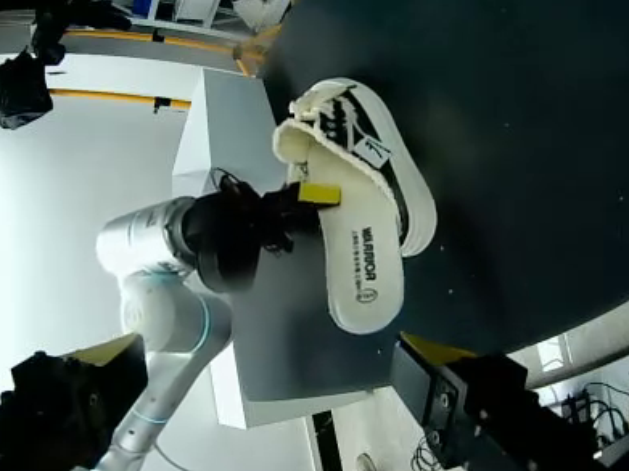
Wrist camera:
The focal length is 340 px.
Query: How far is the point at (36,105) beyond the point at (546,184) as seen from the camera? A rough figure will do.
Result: Roughly 32 inches
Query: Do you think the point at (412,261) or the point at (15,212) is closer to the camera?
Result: The point at (412,261)
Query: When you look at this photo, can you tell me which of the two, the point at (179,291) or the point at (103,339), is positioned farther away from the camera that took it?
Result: The point at (103,339)
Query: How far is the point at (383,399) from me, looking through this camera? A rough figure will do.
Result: Roughly 54 inches
